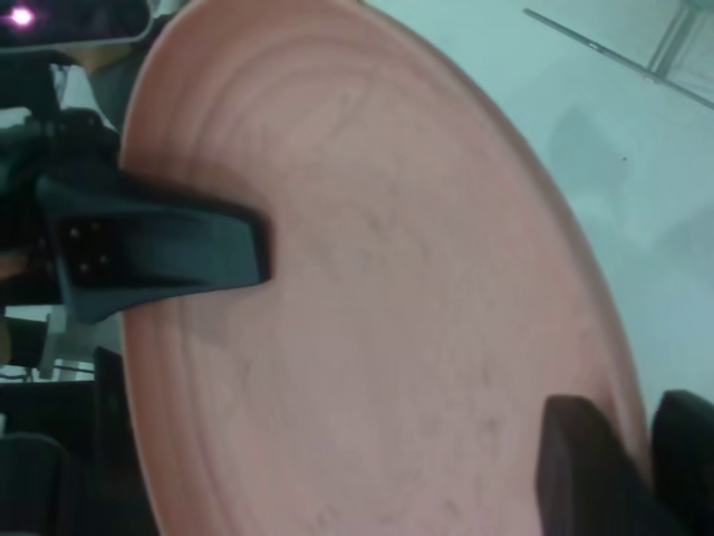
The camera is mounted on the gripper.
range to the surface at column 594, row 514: 3.4 in.
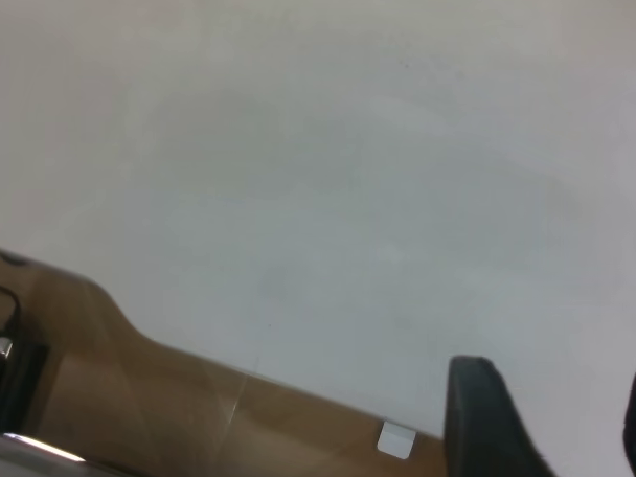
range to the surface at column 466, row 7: 19.0 in.
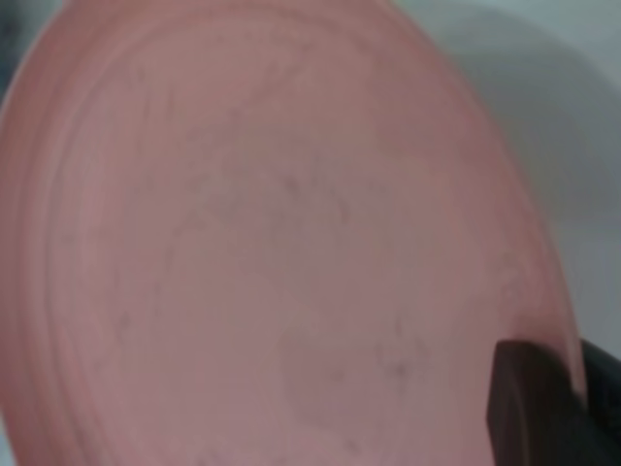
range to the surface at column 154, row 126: 6.9 in.
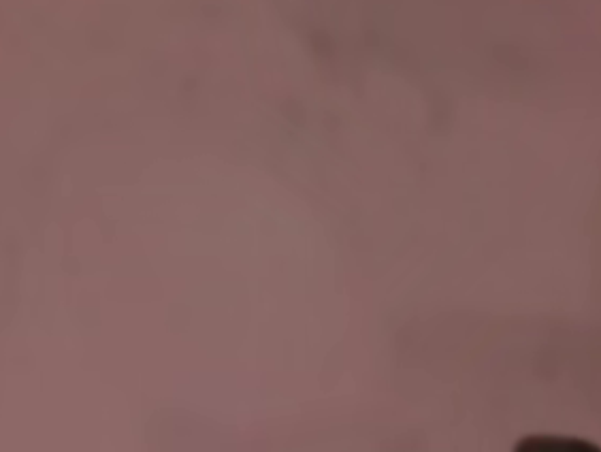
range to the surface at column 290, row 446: 6.7 in.
